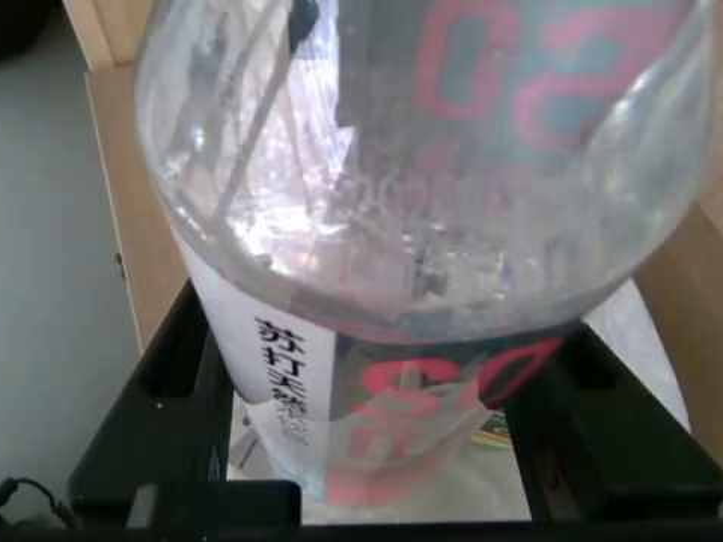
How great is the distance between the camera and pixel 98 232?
1.053m

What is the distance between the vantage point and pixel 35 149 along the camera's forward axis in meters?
1.100

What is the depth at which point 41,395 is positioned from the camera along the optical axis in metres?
0.895

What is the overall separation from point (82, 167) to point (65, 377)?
0.504m

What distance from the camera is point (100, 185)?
1105 mm

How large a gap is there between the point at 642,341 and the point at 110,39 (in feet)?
1.495

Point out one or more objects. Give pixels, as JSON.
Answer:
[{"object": "bottle", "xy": [419, 226]}]

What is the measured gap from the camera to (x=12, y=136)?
110.2 centimetres

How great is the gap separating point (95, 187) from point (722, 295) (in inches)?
45.73

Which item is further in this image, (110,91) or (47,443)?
(47,443)

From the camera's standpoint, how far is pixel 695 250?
45.2 centimetres

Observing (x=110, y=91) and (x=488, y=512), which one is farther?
(x=110, y=91)

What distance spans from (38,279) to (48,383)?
230 mm

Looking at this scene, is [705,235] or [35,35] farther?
[35,35]

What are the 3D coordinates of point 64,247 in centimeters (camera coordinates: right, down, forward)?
(-65.9, -5.2, 102.3)

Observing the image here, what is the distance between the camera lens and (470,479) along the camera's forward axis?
324 millimetres

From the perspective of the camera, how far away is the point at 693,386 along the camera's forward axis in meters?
0.397

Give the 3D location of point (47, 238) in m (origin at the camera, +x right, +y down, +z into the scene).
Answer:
(-0.698, -0.072, 1.022)
